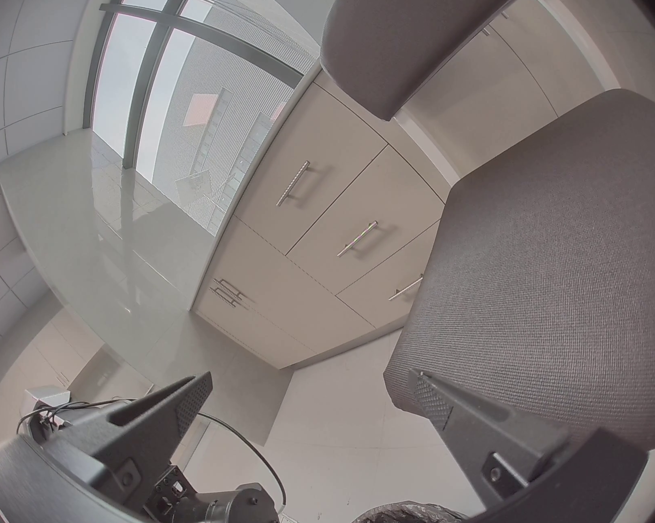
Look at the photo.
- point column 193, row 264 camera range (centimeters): 123.6
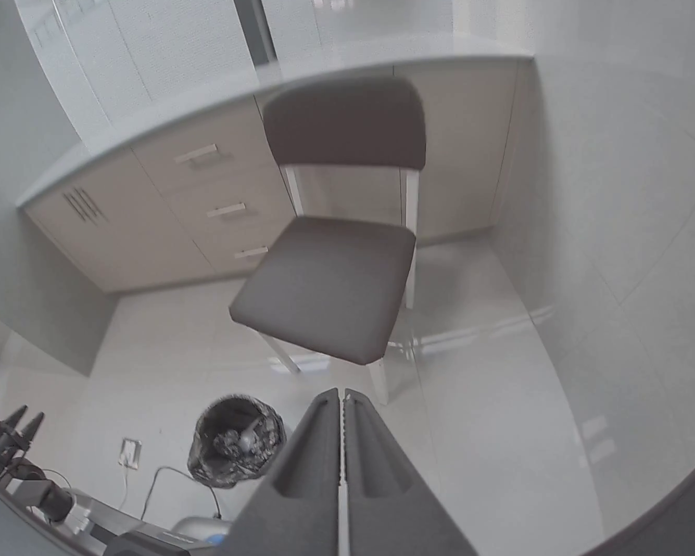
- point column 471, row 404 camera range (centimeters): 79.5
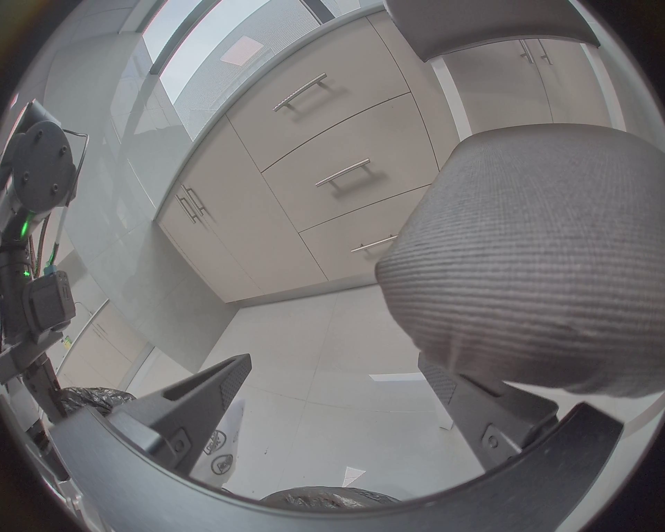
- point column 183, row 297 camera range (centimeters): 82.1
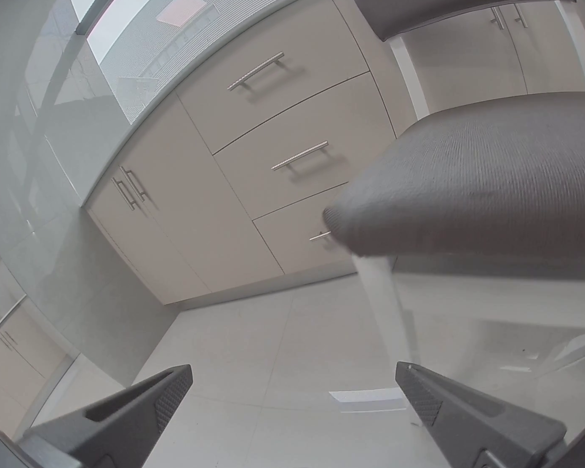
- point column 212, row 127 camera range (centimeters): 54.2
